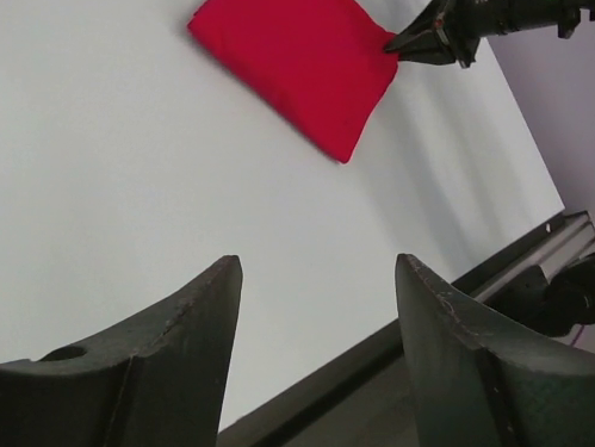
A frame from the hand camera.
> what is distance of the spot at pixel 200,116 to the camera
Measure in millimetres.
Somewhere near 437 mm.
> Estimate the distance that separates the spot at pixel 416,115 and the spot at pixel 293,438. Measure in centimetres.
41.9 cm
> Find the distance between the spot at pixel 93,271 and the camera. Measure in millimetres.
About 355 mm from the camera.
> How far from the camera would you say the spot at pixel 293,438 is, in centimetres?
The camera is 40.0 cm from the spot at pixel 293,438.
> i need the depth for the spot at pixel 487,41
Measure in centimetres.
Its depth is about 77.0 cm.
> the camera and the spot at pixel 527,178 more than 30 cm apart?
Yes
